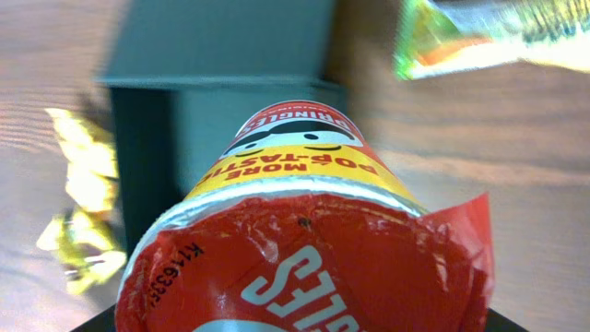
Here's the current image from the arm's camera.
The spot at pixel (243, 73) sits 7.8 in from the camera.
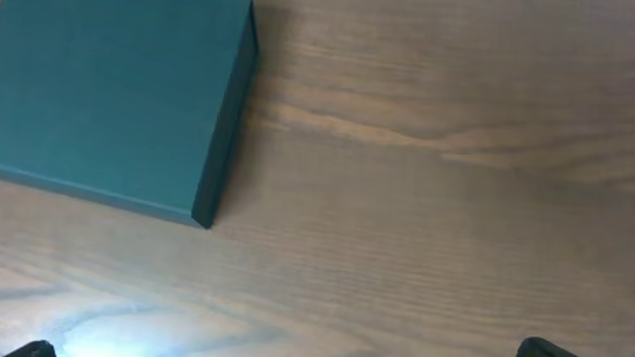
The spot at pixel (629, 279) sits 16.6 in from the camera.
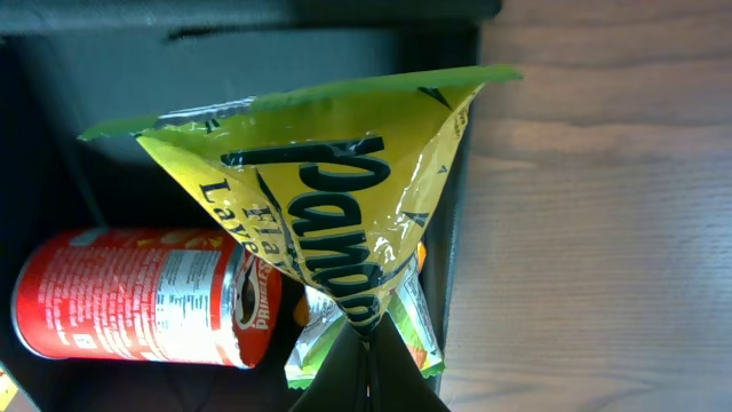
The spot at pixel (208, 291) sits 6.2 in from the camera.
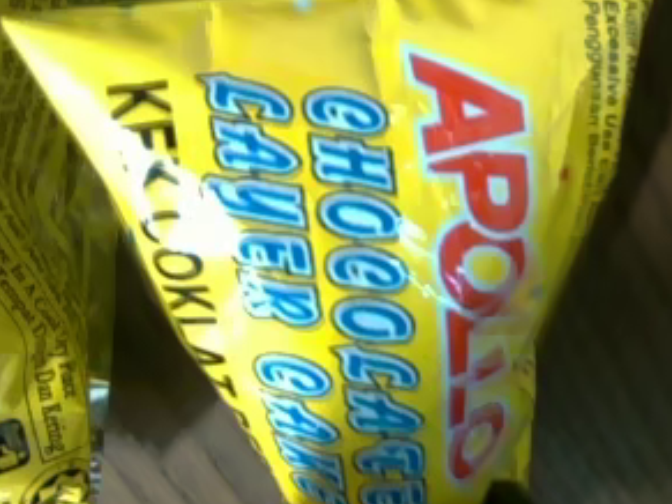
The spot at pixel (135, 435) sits 4.4 in from the camera.
